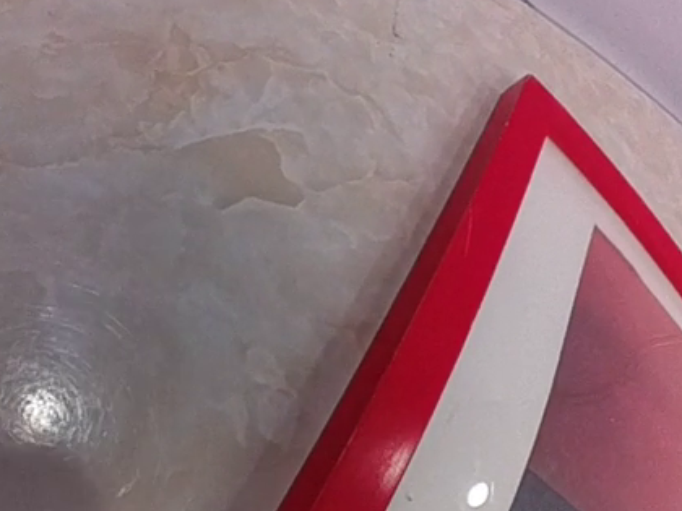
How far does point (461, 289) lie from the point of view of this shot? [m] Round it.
0.19 meters
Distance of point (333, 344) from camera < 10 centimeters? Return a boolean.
false
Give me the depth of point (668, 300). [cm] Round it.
29 centimeters
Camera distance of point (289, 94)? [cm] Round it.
21 centimeters
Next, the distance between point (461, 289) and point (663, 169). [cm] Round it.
25 centimeters
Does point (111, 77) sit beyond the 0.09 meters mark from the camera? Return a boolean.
true
